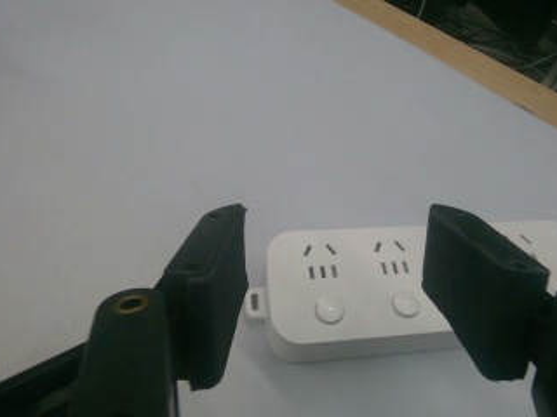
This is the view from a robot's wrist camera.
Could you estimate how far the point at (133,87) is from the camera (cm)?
34.3cm from the camera.
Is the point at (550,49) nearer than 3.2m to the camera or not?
yes
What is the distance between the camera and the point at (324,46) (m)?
Close to 0.402m.
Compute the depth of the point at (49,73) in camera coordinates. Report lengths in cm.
About 34.7cm.
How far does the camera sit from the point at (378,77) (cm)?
It's 37.5cm away.
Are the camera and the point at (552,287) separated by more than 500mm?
no
